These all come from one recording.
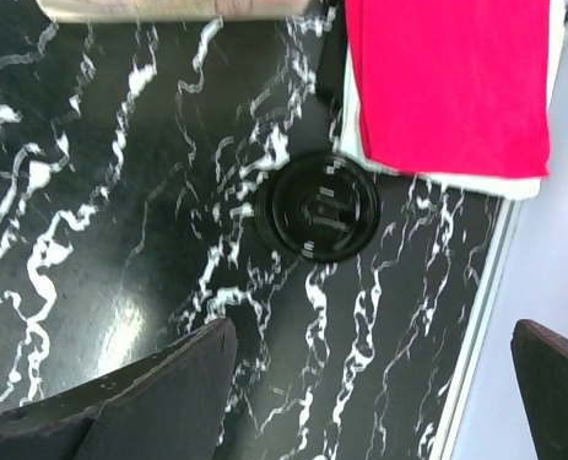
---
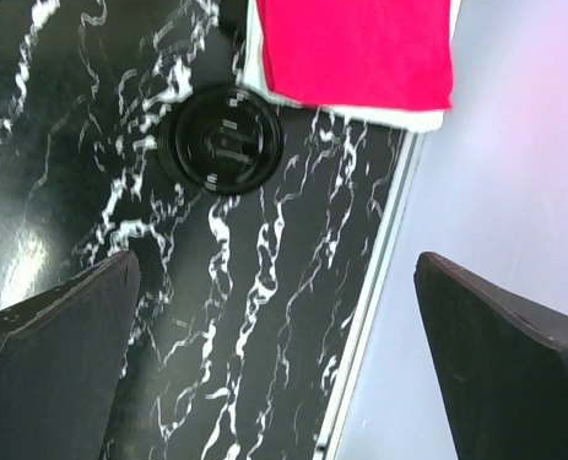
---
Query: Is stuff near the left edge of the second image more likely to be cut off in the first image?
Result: No
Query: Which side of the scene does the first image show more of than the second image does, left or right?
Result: Left
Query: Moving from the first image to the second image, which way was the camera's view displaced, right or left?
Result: Right
